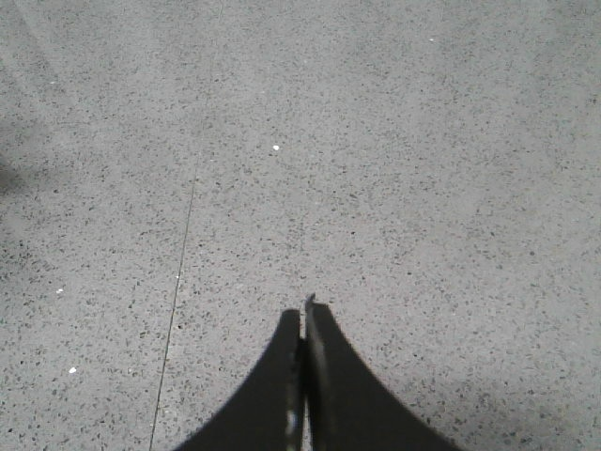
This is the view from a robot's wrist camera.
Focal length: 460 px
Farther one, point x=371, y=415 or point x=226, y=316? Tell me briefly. Probably point x=226, y=316.
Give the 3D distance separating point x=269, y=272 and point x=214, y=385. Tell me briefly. Just about 80 mm.
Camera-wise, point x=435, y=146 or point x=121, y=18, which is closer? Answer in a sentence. Point x=435, y=146 is the nearer one.
